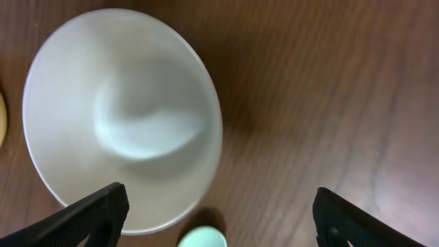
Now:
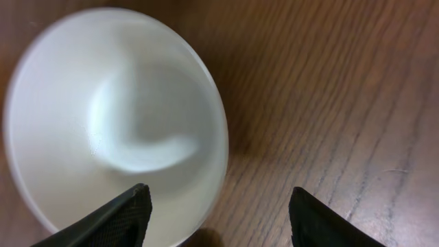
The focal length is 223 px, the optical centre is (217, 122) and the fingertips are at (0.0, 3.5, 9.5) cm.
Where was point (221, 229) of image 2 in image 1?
[222, 207]
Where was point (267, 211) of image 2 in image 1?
[263, 188]
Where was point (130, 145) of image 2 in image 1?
[133, 135]
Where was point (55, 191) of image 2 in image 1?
[71, 179]
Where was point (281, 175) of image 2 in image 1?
[274, 155]
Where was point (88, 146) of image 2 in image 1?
[95, 139]
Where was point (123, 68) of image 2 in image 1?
[122, 65]
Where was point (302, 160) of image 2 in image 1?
[293, 140]
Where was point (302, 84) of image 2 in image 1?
[290, 69]
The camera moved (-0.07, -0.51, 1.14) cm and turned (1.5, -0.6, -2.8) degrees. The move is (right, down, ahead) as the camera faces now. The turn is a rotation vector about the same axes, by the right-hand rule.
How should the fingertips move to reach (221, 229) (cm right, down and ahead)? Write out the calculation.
Same point in image 1: (222, 207)
Lens distortion: small
Corrected for the turn = (222, 207) rotated by (-1.5, 0.6, 2.8) degrees = (220, 214)
Shift in y = 214 − 229 = -15 px
Pixels from centre = 214 − 122 = 92 px
Depth = (focal length × move down − pixels from centre × move ahead) / shift = (223 × (-0.51) − 92 × 1.14) / (-15) = (-113.73 − 104.88) / (-15) = -218.61 / (-15) = 14.6 cm
Right of the camera = (x − centre x) × depth / focal length = (221 − 217) × 14.6 / 223 = 0.3 cm
Down from the camera = (y − centre y) × depth / focal length = (229 − 122) × 14.6 / 223 = 7.0 cm
From the fingertips = (right, down, depth) − fingertips = (0.3, 7.0, 14.6) − (0.0, 3.5, 9.5) = (0.3, 3.5, 5.1) cm
Between the fingers? no
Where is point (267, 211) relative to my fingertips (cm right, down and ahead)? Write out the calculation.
Same point in image 1: (263, 188)
Lens distortion: small
Corrected for the turn = (263, 188) rotated by (-1.5, 0.6, 2.8) degrees = (262, 197)
Shift in y = 197 − 211 = -14 px
Pixels from centre = 197 − 122 = 75 px
Depth = (focal length × move down − pixels from centre × move ahead) / shift = (223 × (-0.51) − 75 × 1.14) / (-14) = (-113.73 − 85.5) / (-14) = -199.23 / (-14) = 14.2 cm
Right of the camera = (x − centre x) × depth / focal length = (267 − 217) × 14.2 / 223 = 3.2 cm
Down from the camera = (y − centre y) × depth / focal length = (211 − 122) × 14.2 / 223 = 5.7 cm
From the fingertips = (right, down, depth) − fingertips = (3.2, 5.7, 14.2) − (0.0, 3.5, 9.5) = (3.2, 2.2, 4.7) cm
Between the fingers? no
